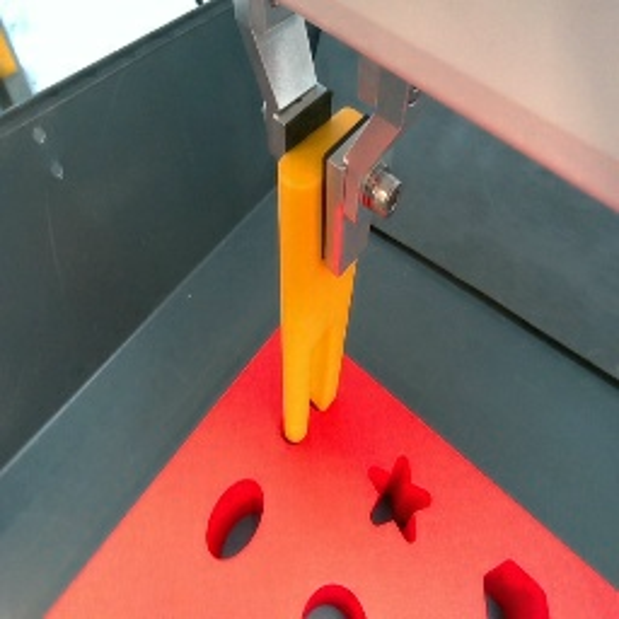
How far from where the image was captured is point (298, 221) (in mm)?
128

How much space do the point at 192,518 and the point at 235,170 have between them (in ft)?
0.845

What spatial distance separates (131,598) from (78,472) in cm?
11.2

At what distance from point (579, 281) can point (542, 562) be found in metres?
0.194

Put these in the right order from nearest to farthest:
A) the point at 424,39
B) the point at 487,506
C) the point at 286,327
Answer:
1. the point at 424,39
2. the point at 286,327
3. the point at 487,506

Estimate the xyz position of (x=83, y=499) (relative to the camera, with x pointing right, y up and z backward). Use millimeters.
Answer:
(-153, -100, -262)

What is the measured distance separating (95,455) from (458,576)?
9.84 inches

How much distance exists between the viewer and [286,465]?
0.743 feet

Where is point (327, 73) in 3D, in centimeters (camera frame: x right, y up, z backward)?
(2.7, 19.0, -40.4)

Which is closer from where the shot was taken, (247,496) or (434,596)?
(434,596)

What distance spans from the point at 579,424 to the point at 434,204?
0.185 m

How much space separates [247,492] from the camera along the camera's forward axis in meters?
0.232

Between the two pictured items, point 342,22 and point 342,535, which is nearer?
point 342,22

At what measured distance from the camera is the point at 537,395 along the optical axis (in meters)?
0.309

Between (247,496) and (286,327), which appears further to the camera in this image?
(247,496)

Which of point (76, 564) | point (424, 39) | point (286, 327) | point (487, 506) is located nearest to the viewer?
point (424, 39)

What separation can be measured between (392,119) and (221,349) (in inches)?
9.89

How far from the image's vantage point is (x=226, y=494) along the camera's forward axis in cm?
22.1

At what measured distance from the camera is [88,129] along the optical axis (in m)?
0.264

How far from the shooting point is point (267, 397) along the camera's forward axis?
0.815 ft

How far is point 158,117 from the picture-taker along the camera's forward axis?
0.302m

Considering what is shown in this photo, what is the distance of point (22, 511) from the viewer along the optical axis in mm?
257

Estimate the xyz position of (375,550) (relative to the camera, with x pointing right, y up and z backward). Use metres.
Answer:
(0.040, -0.099, -0.205)
